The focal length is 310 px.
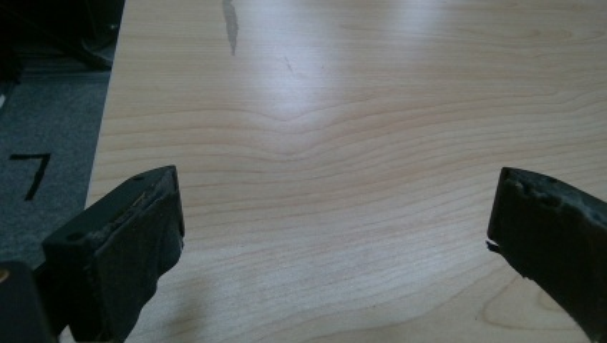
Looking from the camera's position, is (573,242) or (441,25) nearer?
(573,242)

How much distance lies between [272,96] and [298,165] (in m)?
0.05

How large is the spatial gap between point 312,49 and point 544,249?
0.19 metres

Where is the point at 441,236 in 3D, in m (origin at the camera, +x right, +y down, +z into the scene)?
(0.062, 0.029, 0.140)

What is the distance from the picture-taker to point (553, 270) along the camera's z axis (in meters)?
0.07

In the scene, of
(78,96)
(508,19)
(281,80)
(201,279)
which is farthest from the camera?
(78,96)

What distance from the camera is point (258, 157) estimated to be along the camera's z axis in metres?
0.15

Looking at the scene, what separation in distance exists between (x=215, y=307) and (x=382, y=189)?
0.09m

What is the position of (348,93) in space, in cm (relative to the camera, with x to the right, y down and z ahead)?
(2.8, -4.9, 19.6)

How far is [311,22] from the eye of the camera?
0.820 ft

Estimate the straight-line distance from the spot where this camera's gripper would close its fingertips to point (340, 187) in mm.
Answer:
36

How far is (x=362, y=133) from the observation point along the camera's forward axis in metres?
0.17

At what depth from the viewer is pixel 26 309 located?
46mm

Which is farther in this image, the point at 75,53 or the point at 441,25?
the point at 75,53

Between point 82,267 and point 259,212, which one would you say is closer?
point 82,267

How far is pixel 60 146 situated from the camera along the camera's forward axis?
2.792ft

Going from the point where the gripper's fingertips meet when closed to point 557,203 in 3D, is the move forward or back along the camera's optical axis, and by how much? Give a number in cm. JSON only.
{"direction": "back", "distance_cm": 4.5}

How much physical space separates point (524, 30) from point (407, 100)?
20.7 cm

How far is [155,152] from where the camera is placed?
5.73 inches

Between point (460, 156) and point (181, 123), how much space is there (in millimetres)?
153

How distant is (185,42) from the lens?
205mm

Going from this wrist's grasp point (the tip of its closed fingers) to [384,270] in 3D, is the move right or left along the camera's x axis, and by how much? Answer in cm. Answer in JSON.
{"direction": "right", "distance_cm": 2.3}

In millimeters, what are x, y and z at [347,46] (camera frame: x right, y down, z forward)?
(33, -95, 233)

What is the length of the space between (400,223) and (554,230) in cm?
7.3

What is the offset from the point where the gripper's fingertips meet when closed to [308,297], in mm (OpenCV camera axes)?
(-8, 39, 1)

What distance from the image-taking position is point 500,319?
0.12 metres

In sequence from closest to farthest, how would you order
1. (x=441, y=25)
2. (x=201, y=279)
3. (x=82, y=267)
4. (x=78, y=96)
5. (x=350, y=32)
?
1. (x=82, y=267)
2. (x=201, y=279)
3. (x=350, y=32)
4. (x=441, y=25)
5. (x=78, y=96)
